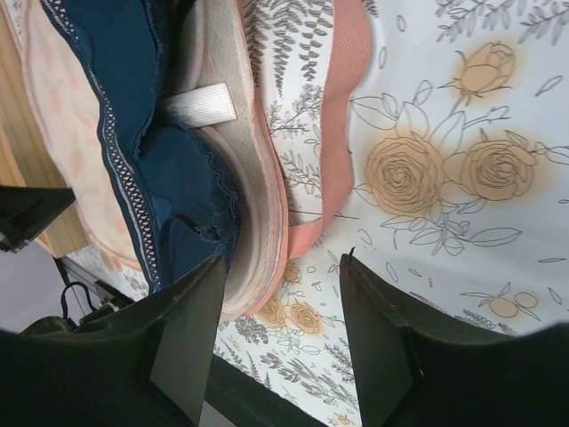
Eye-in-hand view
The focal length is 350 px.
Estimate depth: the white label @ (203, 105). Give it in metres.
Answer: Around 0.22 m
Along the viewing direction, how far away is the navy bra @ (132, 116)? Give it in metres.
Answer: Around 0.23 m
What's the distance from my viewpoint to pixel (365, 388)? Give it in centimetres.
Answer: Around 10 cm
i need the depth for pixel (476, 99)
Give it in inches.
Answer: Around 5 in
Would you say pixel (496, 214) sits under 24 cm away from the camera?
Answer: Yes
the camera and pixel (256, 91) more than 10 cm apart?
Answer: Yes
